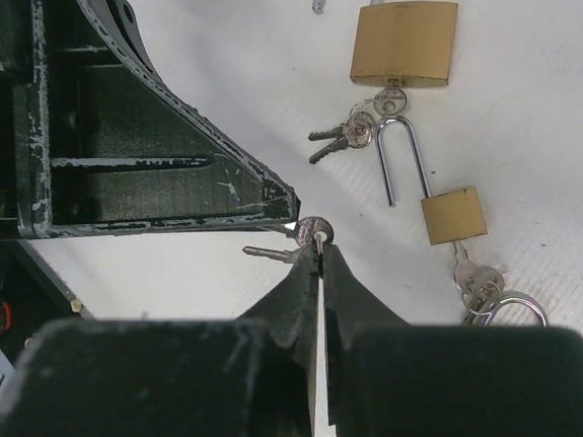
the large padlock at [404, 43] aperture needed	55 millimeters
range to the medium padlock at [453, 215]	209 millimeters
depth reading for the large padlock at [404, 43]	221 millimeters
